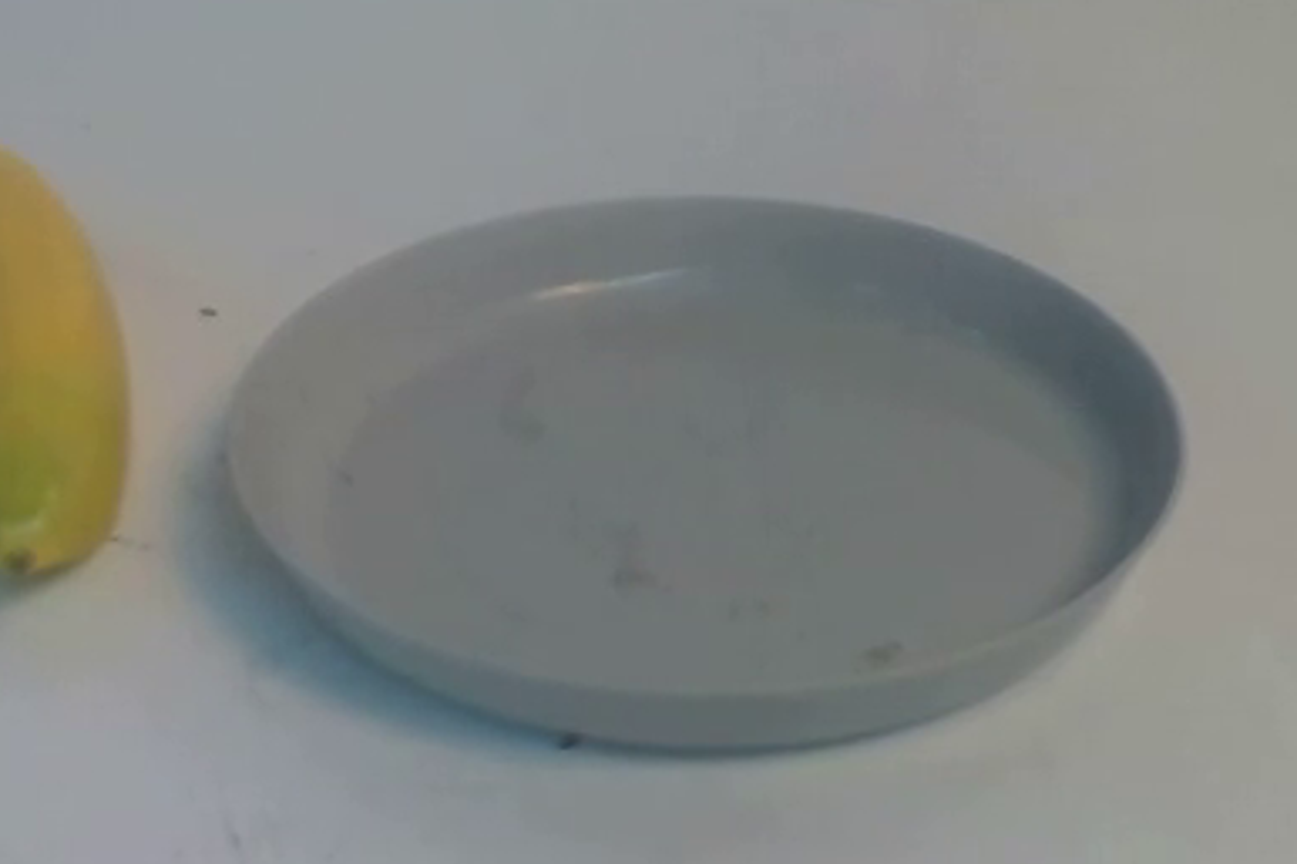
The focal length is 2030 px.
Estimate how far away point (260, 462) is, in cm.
40.7
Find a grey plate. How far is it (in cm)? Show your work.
Pixel: (707, 458)
Endpoints: (230, 475), (1177, 475)
Apparent span = 1177 - 230 = 947 px
Real span ≈ 18.8 cm
Depth = focal length × real span / apparent span = 2030 × 18.8 / 947 = 40.3 cm
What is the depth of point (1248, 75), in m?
0.620
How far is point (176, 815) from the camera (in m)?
0.347
